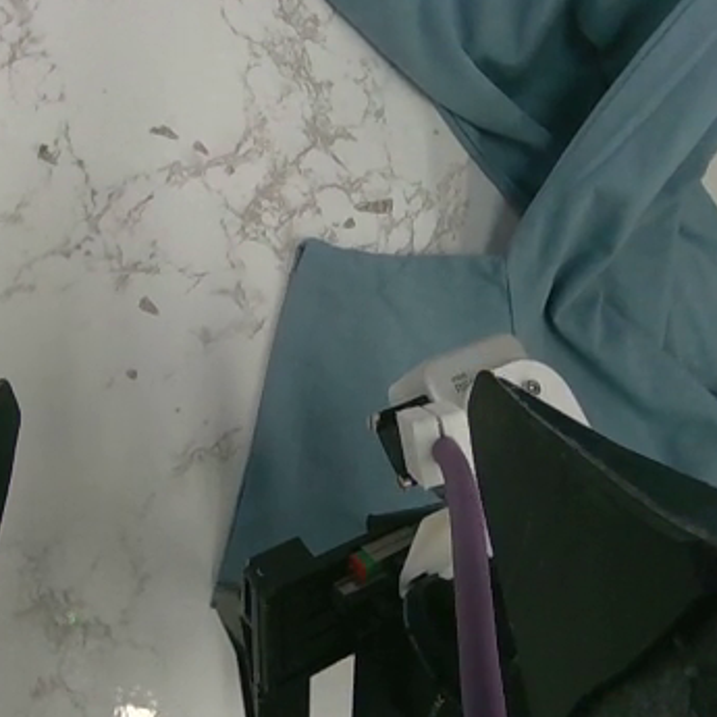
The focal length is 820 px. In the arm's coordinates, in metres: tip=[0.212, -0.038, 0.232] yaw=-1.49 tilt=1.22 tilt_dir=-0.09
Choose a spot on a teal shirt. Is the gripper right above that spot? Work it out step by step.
Teal shirt: pixel (612, 190)
Where the gripper would land: (29, 484)
Offset right in the image ≈ 0.288 m
Offset up in the image ≈ 0.159 m
Image right, in the arm's axes = (cos(yaw), sin(yaw)) = (cos(-1.49), sin(-1.49)) = (0.081, -0.997)
Image up, in the arm's axes = (-sin(yaw), cos(yaw)) = (0.997, 0.081)
Move = offset right × image right + offset up × image up = 0.288 × (0.081, -0.997) + 0.159 × (0.997, 0.081) = (0.182, -0.274) m
Goal = tip + move = (0.212, -0.038) + (0.182, -0.274) = (0.394, -0.312) m
Length of the move = √(0.182² + (-0.274)²) = 0.329 m
Lined up (within 0.02 m)? 0.329 ≥ 0.02, so no
